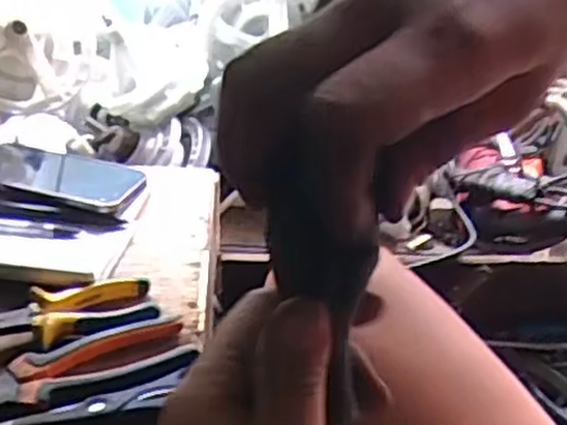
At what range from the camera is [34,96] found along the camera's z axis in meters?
0.939

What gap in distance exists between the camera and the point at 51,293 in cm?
60.8

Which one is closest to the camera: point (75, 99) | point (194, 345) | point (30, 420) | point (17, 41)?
point (30, 420)

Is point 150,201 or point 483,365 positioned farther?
point 150,201

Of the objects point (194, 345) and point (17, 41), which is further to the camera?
point (17, 41)

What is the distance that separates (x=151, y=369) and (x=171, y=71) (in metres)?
0.482

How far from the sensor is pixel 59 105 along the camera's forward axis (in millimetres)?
952

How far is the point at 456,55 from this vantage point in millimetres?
188

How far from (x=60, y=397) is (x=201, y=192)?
0.928ft

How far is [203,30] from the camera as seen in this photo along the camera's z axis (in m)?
0.987

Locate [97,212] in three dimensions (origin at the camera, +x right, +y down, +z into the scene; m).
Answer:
(-0.167, 0.001, 0.701)

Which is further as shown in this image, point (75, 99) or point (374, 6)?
point (75, 99)

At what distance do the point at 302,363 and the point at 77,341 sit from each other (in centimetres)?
39.6

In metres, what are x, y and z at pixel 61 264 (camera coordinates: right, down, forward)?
(-0.199, 0.047, 0.696)

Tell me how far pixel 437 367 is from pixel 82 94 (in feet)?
1.993

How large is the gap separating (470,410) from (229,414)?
34.8 centimetres

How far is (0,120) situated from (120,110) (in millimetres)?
136

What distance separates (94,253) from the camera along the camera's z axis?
2.271 feet

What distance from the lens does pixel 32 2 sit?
0.957 metres

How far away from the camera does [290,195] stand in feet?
0.638

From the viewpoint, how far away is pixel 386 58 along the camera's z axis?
0.625ft

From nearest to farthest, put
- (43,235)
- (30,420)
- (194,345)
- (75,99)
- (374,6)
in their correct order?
1. (374,6)
2. (30,420)
3. (194,345)
4. (43,235)
5. (75,99)

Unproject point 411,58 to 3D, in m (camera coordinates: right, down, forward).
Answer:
(0.032, -0.038, 0.190)
